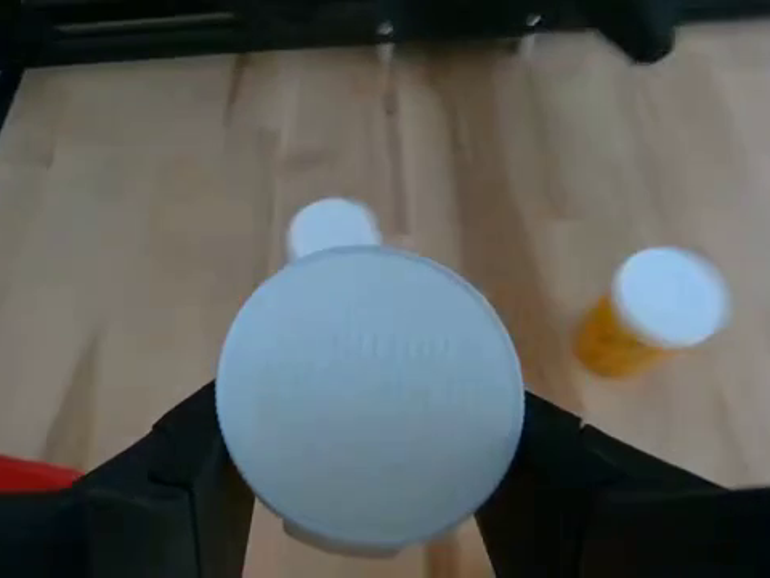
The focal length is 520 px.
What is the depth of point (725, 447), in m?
0.257
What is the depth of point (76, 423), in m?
0.295
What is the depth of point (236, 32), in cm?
41.3
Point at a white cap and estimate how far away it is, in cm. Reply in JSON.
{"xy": [672, 302], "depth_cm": 22.6}
